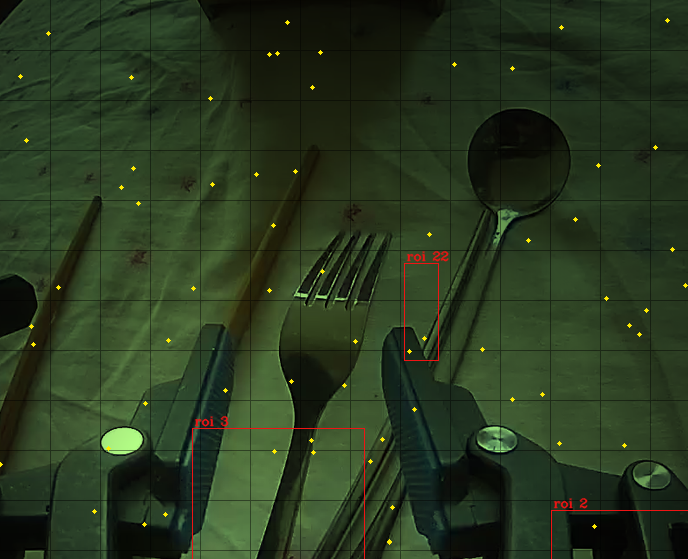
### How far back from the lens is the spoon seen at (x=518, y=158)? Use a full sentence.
From where the picture was taken, the spoon seen at (x=518, y=158) is about 16 cm away.

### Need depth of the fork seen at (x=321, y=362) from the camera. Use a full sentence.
Along the camera's viewing axis, the fork seen at (x=321, y=362) is 15 cm out.

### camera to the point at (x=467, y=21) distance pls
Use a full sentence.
The distance between the lens and the point at (x=467, y=21) is 22 cm.

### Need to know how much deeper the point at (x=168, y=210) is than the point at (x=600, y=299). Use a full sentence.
With the point at (x=600, y=299) set to zero depth, the point at (x=168, y=210) sits at 6 cm.

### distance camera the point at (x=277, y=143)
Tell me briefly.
The point at (x=277, y=143) sits 21 cm from the camera.

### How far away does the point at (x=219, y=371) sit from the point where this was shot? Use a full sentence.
The point at (x=219, y=371) has a depth from the camera of 10 cm.

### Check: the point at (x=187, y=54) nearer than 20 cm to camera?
nope

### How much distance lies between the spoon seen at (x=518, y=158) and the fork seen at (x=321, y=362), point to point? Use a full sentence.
From the spoon seen at (x=518, y=158) to the fork seen at (x=321, y=362) it is 9 cm.

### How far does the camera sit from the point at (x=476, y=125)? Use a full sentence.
The distance between the camera and the point at (x=476, y=125) comes out to 19 cm.

